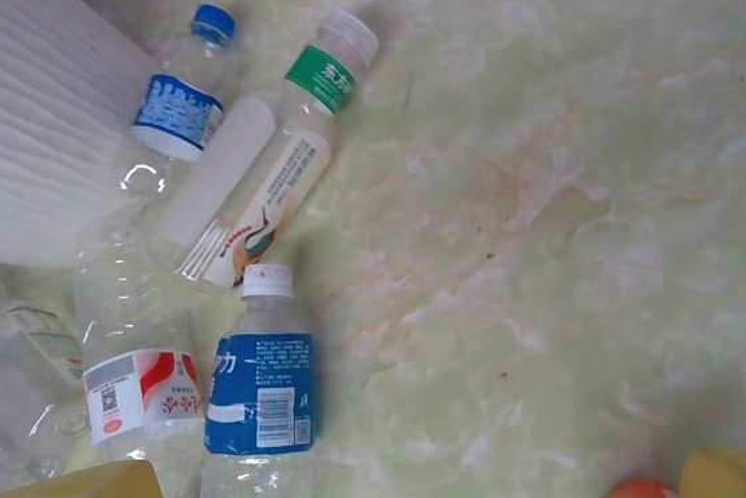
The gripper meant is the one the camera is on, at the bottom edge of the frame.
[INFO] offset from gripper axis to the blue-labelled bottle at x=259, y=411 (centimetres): 8.5 left / 11.8 down
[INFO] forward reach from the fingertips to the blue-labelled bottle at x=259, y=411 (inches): 6.4
